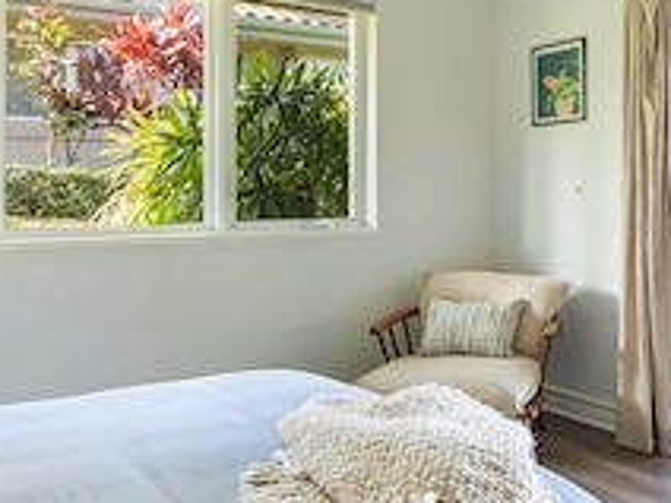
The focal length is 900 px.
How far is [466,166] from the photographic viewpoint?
4.83 m

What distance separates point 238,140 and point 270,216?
0.38 metres

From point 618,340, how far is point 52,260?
2.45m

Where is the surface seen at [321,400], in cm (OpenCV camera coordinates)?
(-2, 35, 213)

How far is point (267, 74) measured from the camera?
4517mm

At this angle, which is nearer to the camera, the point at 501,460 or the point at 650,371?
the point at 501,460

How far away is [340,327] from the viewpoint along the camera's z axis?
14.9ft

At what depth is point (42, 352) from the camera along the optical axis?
3958mm

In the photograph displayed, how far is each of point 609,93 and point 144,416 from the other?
2.78 meters

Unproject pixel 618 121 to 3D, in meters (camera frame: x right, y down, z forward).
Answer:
(1.32, -0.61, 4.04)

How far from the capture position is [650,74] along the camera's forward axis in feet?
12.2

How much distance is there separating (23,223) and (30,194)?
12cm

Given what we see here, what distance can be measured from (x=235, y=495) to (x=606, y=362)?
9.47ft

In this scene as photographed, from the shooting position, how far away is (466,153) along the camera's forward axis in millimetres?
4826

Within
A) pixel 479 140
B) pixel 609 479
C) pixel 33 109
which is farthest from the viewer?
pixel 479 140

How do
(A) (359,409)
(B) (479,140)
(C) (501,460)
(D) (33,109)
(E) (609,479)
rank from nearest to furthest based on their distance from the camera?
1. (C) (501,460)
2. (A) (359,409)
3. (E) (609,479)
4. (D) (33,109)
5. (B) (479,140)

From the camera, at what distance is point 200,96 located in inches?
174

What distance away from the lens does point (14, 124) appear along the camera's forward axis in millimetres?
4041

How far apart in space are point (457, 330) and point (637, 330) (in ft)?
2.73

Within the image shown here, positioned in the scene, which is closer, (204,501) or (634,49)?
(204,501)

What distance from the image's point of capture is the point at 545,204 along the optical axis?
4.54 metres

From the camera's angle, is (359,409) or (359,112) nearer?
(359,409)

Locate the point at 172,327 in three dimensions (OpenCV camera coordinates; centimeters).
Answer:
(-67, 34, 419)
